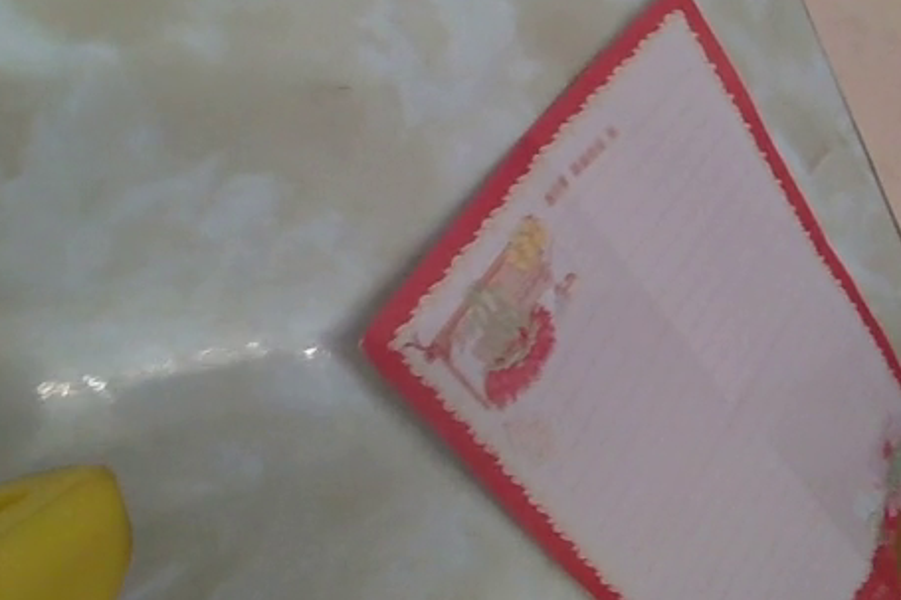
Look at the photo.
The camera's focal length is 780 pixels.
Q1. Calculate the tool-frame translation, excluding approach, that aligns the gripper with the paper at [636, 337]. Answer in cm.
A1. right by 4.0 centimeters, then down by 7.0 centimeters

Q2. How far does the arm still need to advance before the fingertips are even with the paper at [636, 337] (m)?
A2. 0.143 meters

